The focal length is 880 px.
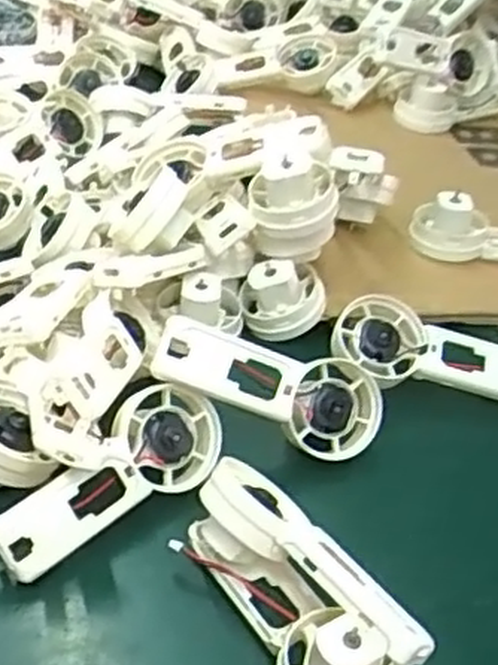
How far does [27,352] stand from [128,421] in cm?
4.9

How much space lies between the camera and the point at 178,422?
329 millimetres

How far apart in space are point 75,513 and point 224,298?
15.0 cm

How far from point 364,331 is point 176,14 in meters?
0.342

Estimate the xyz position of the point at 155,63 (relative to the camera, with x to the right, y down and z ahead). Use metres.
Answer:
(-0.066, -0.190, 0.645)

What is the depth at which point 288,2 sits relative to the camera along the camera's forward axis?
666 mm

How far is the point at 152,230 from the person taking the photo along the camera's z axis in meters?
0.386

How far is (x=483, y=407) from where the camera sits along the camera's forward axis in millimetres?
389

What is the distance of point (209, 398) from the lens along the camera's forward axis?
334 millimetres

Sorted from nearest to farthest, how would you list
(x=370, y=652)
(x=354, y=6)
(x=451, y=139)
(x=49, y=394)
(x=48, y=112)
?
(x=370, y=652)
(x=49, y=394)
(x=48, y=112)
(x=451, y=139)
(x=354, y=6)

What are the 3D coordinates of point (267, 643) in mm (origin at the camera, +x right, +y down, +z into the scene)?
(6, 101, 278)

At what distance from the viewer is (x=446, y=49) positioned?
1.928 ft

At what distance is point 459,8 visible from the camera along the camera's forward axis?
665 millimetres

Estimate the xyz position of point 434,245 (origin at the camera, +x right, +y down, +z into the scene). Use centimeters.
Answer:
(9.5, -4.4, 45.4)

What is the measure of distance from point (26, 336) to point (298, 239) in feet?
0.426

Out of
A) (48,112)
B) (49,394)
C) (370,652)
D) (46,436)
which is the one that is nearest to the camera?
(370,652)

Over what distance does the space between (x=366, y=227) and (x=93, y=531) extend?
23.9cm

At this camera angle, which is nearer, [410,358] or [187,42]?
[410,358]

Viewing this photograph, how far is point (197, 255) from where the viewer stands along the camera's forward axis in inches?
15.66

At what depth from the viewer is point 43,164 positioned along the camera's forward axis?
49.8 cm

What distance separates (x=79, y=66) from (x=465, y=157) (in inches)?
9.97

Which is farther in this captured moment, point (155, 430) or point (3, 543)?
point (155, 430)

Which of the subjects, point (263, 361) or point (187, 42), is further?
point (187, 42)
